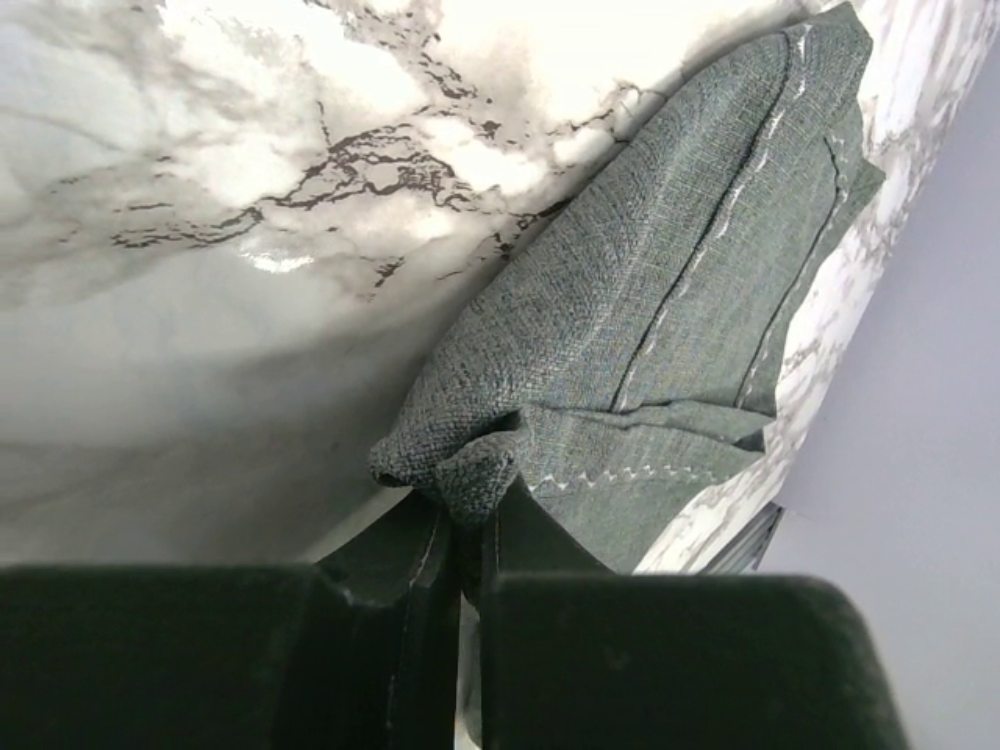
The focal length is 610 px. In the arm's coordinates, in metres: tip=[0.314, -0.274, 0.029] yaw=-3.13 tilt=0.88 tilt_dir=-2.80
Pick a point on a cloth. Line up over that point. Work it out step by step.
Cloth: at (610, 374)
Spot straight below the gripper: (440, 436)
Offset right in the image: about 0.071 m
Offset up in the image: about -0.015 m (measured in the arm's xy plane; from this camera angle, the point appears above the landing spot)
Image right, in the arm's axes = (cos(yaw), sin(yaw)) = (cos(-3.13), sin(-3.13)) = (-1.000, -0.012)
Image up, in the arm's axes = (-sin(yaw), cos(yaw)) = (0.012, -1.000)
Move = offset right * image right + offset up * image up = 0.071 * (-1.000, -0.012) + (-0.015) * (0.012, -1.000) = (-0.071, 0.014) m
Target = tip + move = (0.314, -0.274) + (-0.071, 0.014) = (0.243, -0.260) m
Length of the move = sqrt((-0.071)^2 + 0.014^2) = 0.072 m
Lined up before moving (within 0.02 m)? 0.072 >= 0.02, so no
